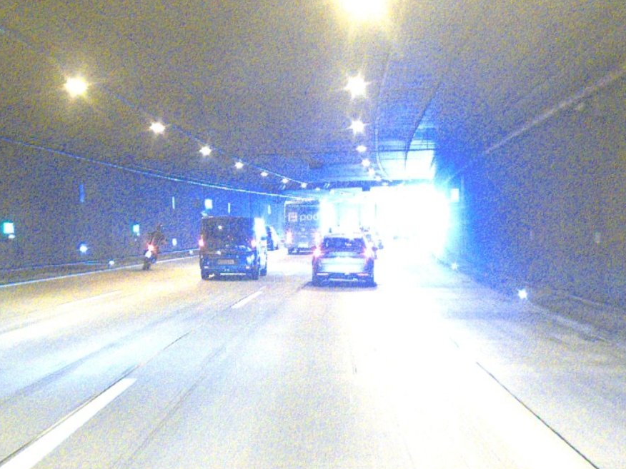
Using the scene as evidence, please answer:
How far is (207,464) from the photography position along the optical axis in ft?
25.2

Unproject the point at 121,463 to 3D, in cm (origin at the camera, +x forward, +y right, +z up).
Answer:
(776, -128, -146)

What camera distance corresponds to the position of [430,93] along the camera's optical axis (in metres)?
32.3

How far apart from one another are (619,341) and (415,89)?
15.3m

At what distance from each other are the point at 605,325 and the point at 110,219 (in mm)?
36742

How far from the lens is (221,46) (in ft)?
75.4

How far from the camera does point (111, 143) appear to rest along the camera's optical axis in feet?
152

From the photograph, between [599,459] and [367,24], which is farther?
[367,24]

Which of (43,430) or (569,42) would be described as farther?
(569,42)

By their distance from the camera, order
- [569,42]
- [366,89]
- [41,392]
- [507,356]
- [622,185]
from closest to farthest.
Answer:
[41,392]
[507,356]
[622,185]
[569,42]
[366,89]

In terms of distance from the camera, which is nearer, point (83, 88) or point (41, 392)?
point (41, 392)

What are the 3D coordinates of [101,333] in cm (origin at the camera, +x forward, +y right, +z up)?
(1756, -321, -143)

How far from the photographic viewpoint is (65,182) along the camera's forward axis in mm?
44959

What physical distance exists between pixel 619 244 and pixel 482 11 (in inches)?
191

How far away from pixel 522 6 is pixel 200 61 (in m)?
8.04

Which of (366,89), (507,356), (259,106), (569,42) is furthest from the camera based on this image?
(259,106)

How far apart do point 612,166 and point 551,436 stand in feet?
44.0

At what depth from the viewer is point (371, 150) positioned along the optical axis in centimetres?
5337

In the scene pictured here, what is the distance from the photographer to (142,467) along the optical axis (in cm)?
758

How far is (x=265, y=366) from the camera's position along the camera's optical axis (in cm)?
1339

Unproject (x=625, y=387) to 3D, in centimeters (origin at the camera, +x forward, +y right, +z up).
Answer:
(1167, 318, -149)

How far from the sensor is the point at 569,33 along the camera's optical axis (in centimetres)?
2266

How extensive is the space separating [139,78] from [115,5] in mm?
8635
